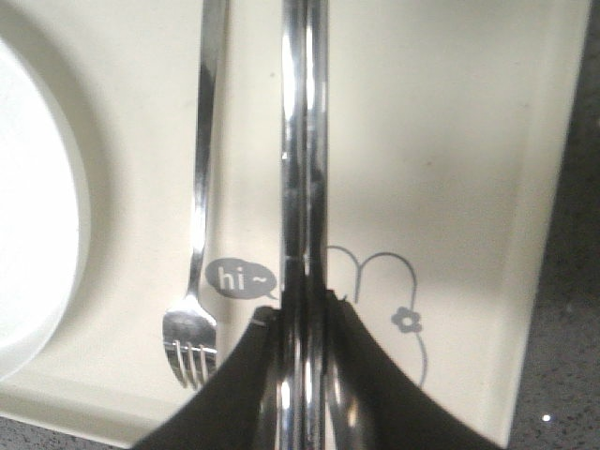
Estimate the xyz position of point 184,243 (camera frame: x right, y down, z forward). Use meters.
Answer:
(-0.049, 0.013, 0.201)

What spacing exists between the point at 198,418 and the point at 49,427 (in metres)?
0.209

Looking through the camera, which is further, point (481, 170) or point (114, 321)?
point (114, 321)

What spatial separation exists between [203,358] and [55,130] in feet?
0.370

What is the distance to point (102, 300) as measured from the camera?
0.214 m

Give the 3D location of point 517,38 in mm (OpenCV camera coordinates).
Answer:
(77, -61, 161)

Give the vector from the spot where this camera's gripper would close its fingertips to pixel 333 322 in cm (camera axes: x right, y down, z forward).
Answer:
(0.5, -0.8, -1.5)

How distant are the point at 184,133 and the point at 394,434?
0.155m

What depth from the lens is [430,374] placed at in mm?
189

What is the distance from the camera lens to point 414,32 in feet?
0.551

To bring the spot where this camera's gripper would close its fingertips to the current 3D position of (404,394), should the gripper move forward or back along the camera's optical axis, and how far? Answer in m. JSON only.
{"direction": "back", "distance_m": 0.042}

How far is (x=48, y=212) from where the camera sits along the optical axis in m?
0.207

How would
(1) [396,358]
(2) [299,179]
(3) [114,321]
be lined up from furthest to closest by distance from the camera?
(3) [114,321] → (1) [396,358] → (2) [299,179]

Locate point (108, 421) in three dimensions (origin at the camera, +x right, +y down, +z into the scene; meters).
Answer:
(-0.091, 0.100, 0.224)

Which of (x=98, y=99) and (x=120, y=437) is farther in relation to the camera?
(x=120, y=437)

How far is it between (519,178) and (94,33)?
0.177 meters

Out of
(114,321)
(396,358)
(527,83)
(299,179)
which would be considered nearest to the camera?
(299,179)

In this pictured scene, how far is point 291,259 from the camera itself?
10.3 centimetres

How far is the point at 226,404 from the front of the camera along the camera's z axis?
0.238 feet

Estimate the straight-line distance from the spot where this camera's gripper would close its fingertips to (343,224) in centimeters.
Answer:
7.6

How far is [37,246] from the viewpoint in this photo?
211mm

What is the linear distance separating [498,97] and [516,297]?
0.074 m

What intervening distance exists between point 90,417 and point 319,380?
0.566 ft

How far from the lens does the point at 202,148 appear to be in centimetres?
19.0

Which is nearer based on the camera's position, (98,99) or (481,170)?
(481,170)

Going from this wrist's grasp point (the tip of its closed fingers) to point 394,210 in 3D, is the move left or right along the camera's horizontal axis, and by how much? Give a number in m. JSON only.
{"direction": "right", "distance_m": 0.035}

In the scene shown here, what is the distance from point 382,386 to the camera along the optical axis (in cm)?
7.6
